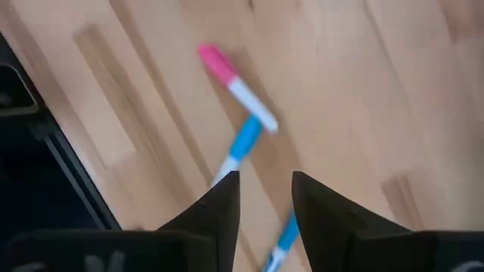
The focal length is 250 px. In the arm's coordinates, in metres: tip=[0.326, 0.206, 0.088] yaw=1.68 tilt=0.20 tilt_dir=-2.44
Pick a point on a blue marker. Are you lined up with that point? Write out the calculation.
Blue marker: at (251, 131)
Where the gripper would land: (269, 136)
Gap right in the picture ≈ -0.014 m
Gap up in the picture ≈ 0.007 m
Picture right, in the arm's axes = (cos(yaw), sin(yaw)) = (cos(1.68), sin(1.68)) = (-0.109, 0.994)
Picture up, in the arm's axes = (-sin(yaw), cos(yaw)) = (-0.994, -0.109)
Move = gap right × picture right + gap up × picture up = -0.014 × (-0.109, 0.994) + 0.007 × (-0.994, -0.109) = (-0.005, -0.015) m
Target = tip + move = (0.326, 0.206) + (-0.005, -0.015) = (0.321, 0.191) m
Distance to move = √((-0.005)² + (-0.015)²) = 0.016 m
Lined up (within 0.02 m)? 0.016 < 0.02, so yes
